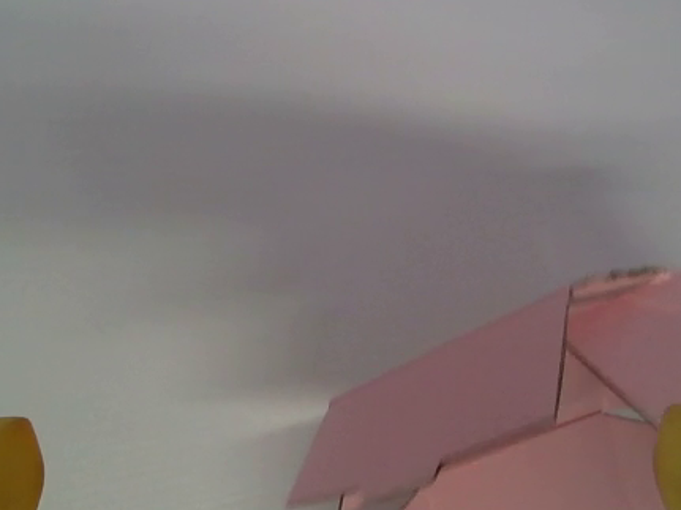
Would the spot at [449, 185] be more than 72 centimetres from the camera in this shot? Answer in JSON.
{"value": false}
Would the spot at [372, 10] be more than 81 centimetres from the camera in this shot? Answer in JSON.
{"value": false}
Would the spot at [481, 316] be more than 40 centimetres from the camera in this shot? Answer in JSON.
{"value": false}
